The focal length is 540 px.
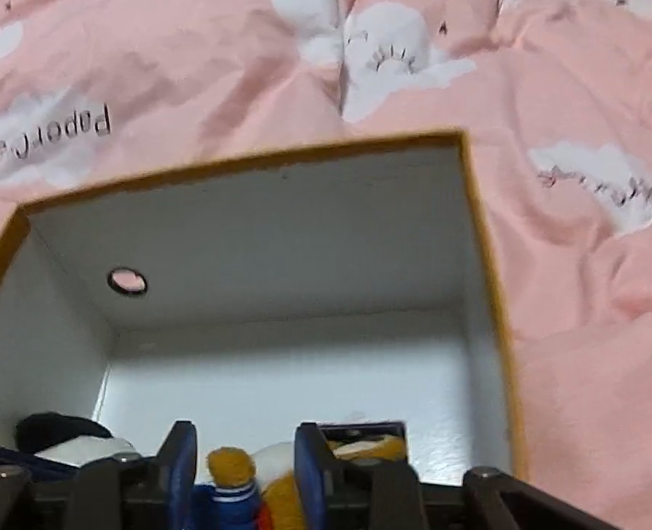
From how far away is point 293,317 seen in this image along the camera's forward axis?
290 mm

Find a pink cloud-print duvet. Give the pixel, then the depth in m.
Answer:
(365, 55), 0.477 m

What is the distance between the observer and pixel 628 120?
1.389 feet

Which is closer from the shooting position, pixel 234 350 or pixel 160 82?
pixel 234 350

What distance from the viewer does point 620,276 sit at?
28.7cm

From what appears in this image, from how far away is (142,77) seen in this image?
0.417 meters

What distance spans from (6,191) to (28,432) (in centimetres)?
29.5

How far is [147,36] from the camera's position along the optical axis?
0.427 m

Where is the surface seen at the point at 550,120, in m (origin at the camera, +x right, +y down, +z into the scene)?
(0.189, -0.121, 0.417)

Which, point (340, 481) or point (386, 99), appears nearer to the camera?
point (340, 481)

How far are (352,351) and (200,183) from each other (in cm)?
11.3

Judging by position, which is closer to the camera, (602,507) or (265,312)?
(602,507)

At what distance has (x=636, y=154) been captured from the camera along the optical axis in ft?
1.284

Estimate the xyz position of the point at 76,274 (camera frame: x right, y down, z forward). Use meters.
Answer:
(-0.131, 0.004, 0.268)

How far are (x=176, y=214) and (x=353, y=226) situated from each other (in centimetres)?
7.9

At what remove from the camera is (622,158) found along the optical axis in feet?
1.265

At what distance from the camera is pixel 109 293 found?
10.99 inches

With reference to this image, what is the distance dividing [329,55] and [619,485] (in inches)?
15.52
